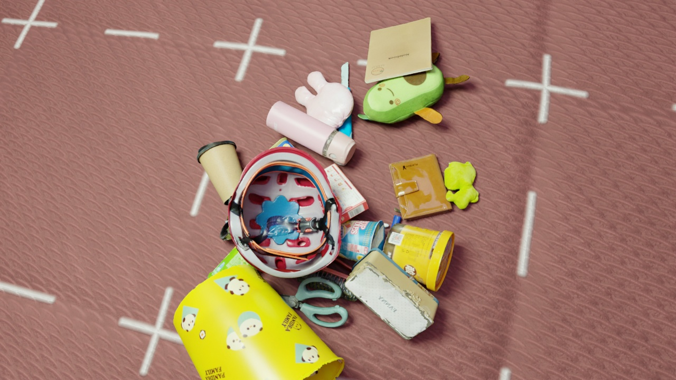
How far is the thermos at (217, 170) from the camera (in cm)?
108.5
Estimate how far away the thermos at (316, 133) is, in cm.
106.7
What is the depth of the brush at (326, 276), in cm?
97.9
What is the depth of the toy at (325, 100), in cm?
111.1
